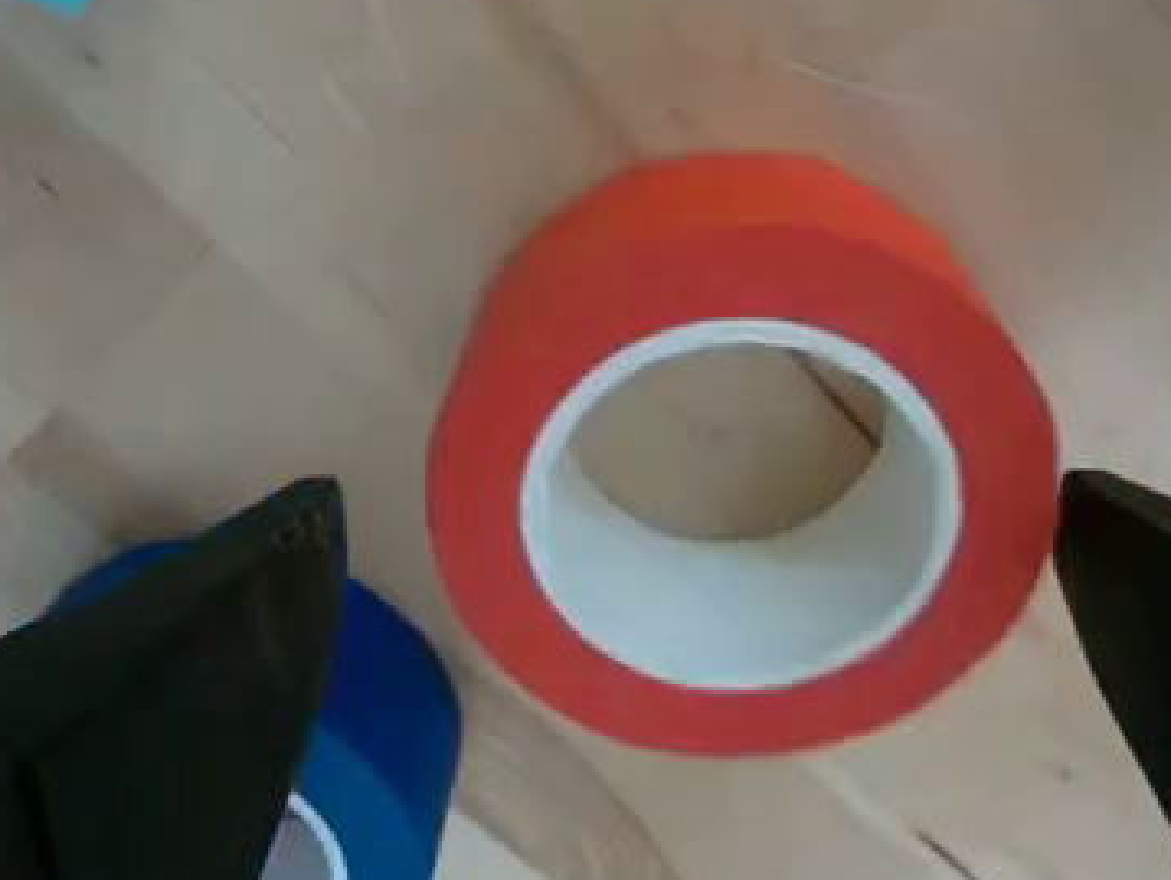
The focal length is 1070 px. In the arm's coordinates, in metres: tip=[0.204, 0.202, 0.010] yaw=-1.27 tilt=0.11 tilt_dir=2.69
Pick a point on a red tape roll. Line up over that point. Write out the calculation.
Red tape roll: pixel (760, 646)
Going straight down, the gripper lands at: (732, 438)
Error right in the picture ≈ 0.004 m
Error up in the picture ≈ -0.017 m
Picture right, in the arm's axes = (cos(yaw), sin(yaw)) = (cos(-1.27), sin(-1.27)) = (0.296, -0.955)
Picture up, in the arm's axes = (-sin(yaw), cos(yaw)) = (0.955, 0.296)
Move = error right · picture right + error up · picture up = 0.004 · (0.296, -0.955) + (-0.017) · (0.955, 0.296) = (-0.015, -0.009) m
Target = tip + move = (0.204, 0.202) + (-0.015, -0.009) = (0.189, 0.193) m
Distance to move = √((-0.015)² + (-0.009)²) = 0.017 m
Lined up before moving (within 0.02 m)? 0.017 < 0.02, so yes
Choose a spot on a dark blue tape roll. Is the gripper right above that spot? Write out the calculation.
Dark blue tape roll: pixel (384, 747)
Going straight down, the gripper lands at: (732, 438)
Error right in the picture ≈ -0.039 m
Error up in the picture ≈ -0.032 m
Picture right, in the arm's axes = (cos(yaw), sin(yaw)) = (cos(-1.27), sin(-1.27)) = (0.296, -0.955)
Picture up, in the arm's axes = (-sin(yaw), cos(yaw)) = (0.955, 0.296)
Move = error right · picture right + error up · picture up = -0.039 · (0.296, -0.955) + (-0.032) · (0.955, 0.296) = (-0.042, 0.028) m
Target = tip + move = (0.204, 0.202) + (-0.042, 0.028) = (0.162, 0.230) m
Distance to move = √((-0.042)² + 0.028²) = 0.050 m
Lined up (within 0.02 m)? 0.050 ≥ 0.02, so no
